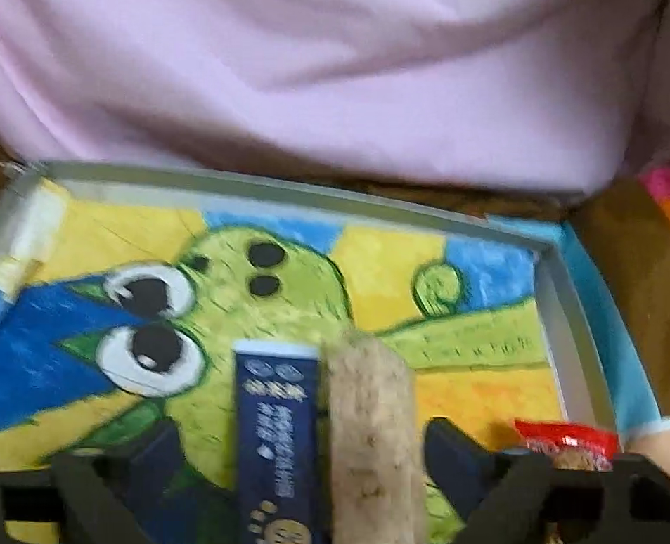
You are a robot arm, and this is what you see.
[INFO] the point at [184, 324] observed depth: 0.273 m
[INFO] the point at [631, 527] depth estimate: 0.064 m
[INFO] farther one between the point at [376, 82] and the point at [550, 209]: the point at [550, 209]
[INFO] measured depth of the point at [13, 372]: 0.229 m
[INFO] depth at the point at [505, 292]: 0.331 m
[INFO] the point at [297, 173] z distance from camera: 0.338 m
